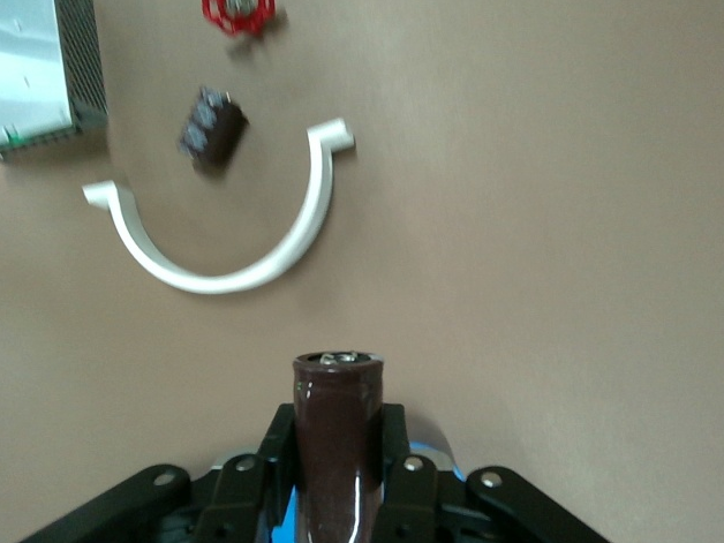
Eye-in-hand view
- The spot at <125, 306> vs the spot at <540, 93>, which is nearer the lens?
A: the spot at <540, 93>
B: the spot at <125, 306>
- A: the spot at <540, 93>
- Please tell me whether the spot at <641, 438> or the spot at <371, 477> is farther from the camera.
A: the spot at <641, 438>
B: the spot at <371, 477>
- A: the spot at <641, 438>
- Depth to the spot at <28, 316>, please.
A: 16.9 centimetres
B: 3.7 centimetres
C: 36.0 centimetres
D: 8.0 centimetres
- C: 36.0 centimetres
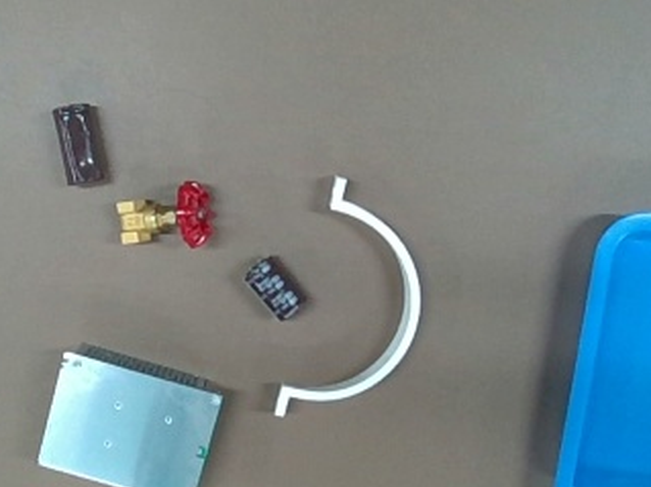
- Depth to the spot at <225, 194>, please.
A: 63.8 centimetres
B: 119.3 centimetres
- A: 63.8 centimetres
